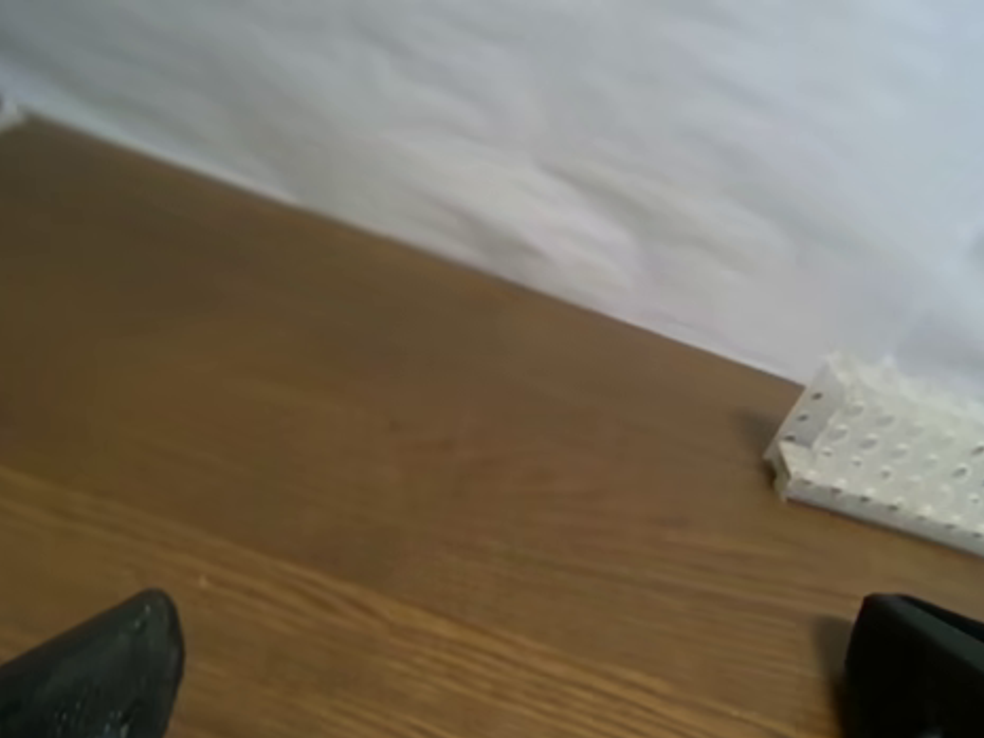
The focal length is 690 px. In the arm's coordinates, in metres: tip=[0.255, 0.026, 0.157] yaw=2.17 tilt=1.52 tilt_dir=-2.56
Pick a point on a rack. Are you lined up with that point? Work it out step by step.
Rack: at (927, 457)
Going straight down, the gripper lands: below the picture
Gap right in the picture: about 0.297 m
Gap up in the picture: about 0.313 m
Picture right, in the arm's axes = (cos(yaw), sin(yaw)) = (cos(2.17), sin(2.17)) = (-0.564, 0.826)
Picture up, in the arm's axes = (-sin(yaw), cos(yaw)) = (-0.826, -0.564)
Move = gap right * picture right + gap up * picture up = 0.297 * (-0.564, 0.826) + 0.313 * (-0.826, -0.564) = (-0.426, 0.069) m
Goal = tip + move = (0.255, 0.026) + (-0.426, 0.069) = (-0.171, 0.095) m
Length of the move = sqrt((-0.426)^2 + 0.069^2) = 0.432 m
Lined up (within 0.02 m)? 0.432 >= 0.02, so no
